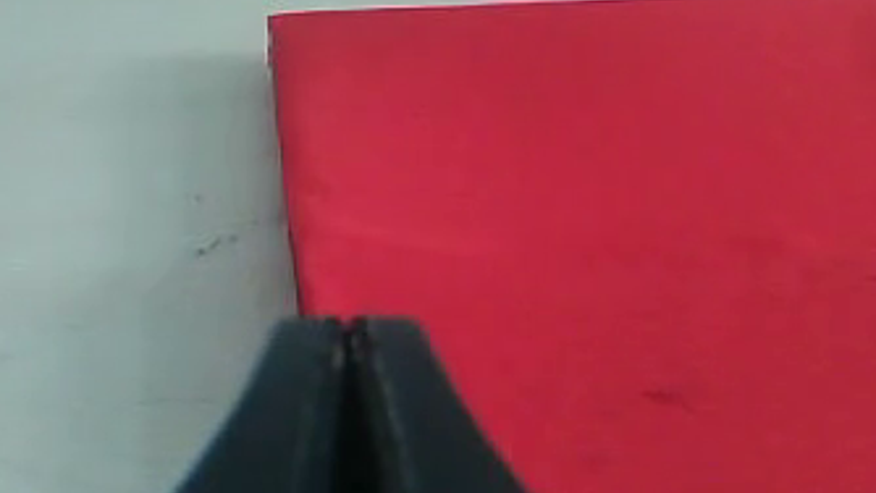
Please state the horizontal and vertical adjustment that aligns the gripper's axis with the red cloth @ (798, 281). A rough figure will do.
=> 0.12 m to the right, then 0.11 m down.
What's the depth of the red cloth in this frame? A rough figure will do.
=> 0.36 m.
